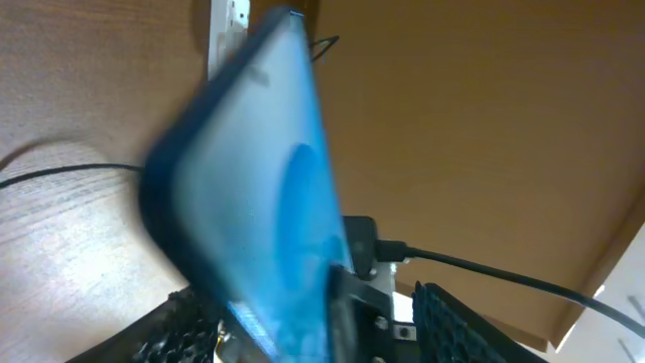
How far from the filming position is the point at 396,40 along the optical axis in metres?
0.74

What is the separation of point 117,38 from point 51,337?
0.31 metres

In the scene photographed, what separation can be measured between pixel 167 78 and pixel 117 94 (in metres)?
0.07

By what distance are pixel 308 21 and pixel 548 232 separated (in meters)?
0.73

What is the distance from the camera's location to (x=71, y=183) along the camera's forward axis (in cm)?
30.8

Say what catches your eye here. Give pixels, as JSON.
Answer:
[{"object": "blurred phone", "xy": [272, 202]}]

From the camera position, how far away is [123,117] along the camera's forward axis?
0.34 meters

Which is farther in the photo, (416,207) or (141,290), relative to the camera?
(416,207)

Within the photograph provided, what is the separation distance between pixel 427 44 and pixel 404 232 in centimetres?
45.5

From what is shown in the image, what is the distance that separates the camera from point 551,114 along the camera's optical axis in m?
0.68

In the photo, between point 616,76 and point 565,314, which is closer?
point 616,76

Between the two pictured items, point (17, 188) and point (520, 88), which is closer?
point (17, 188)

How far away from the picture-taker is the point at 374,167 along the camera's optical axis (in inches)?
32.79

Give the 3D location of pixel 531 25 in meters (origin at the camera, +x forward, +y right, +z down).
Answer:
(0.650, 0.418, -0.314)

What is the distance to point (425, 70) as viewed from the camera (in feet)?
2.42

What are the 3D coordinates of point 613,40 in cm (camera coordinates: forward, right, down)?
(61.6, 55.0, -26.8)

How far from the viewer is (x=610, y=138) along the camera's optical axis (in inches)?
25.98

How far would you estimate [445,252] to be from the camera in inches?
32.73
